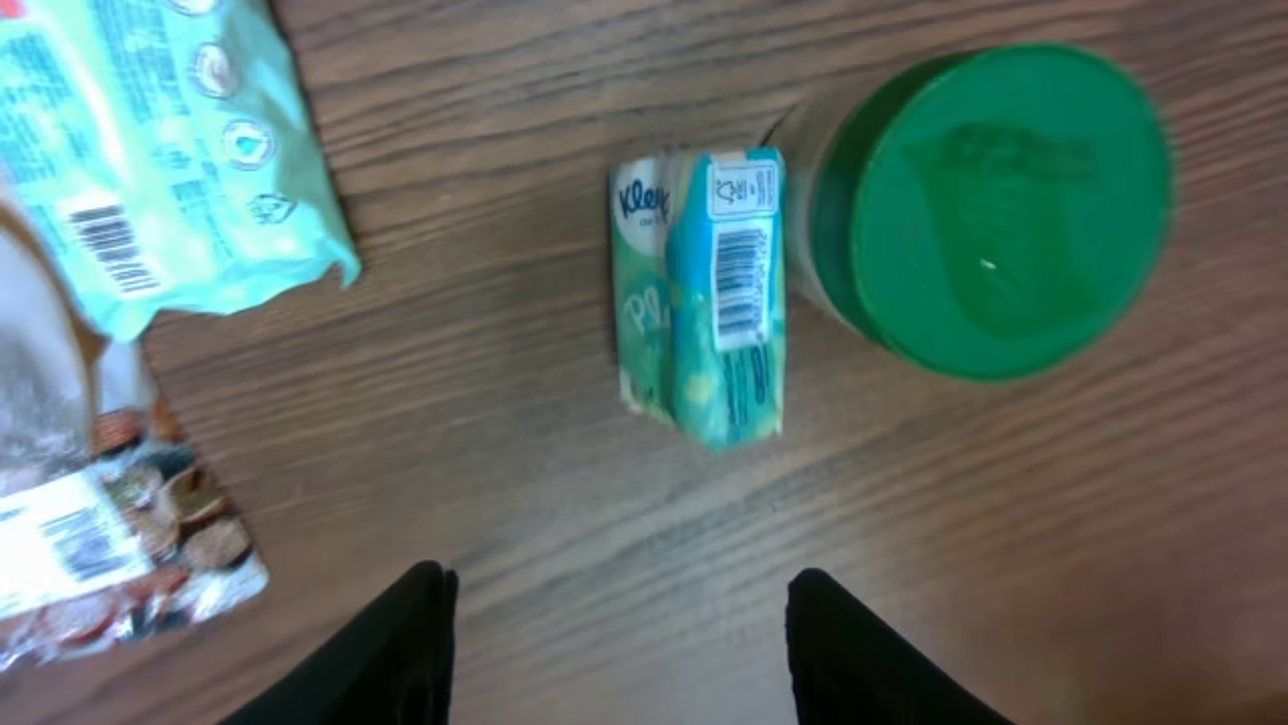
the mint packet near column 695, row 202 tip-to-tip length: 71 mm
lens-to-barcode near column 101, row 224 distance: 170 mm
